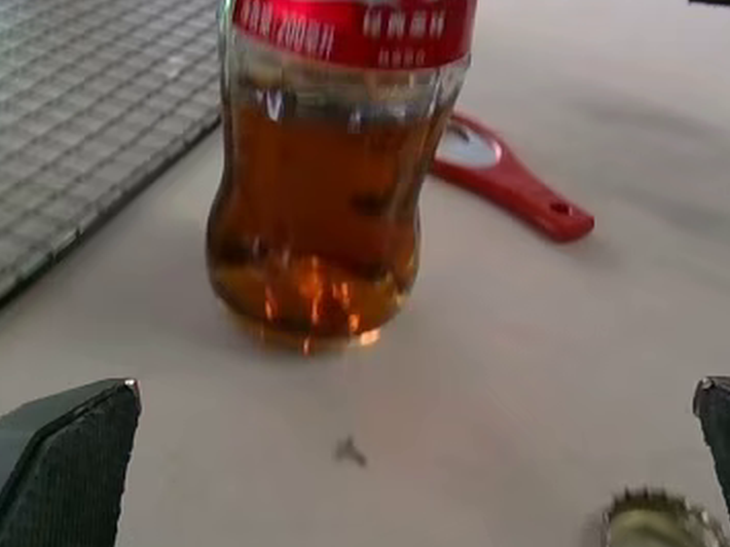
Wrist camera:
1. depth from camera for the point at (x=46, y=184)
The point at (x=46, y=184) sits about 0.238 metres away.
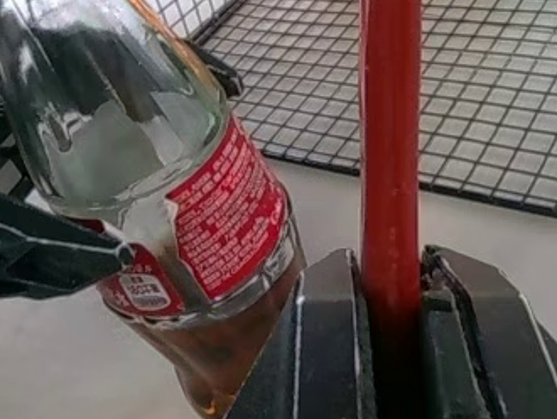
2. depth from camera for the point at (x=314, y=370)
The point at (x=314, y=370) sits about 0.068 metres away.
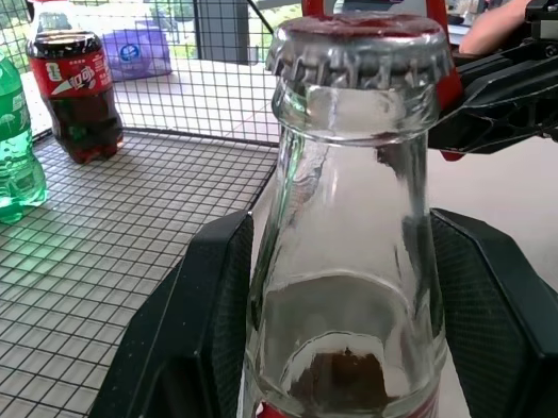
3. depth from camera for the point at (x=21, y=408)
The point at (x=21, y=408) sits about 0.198 metres away.
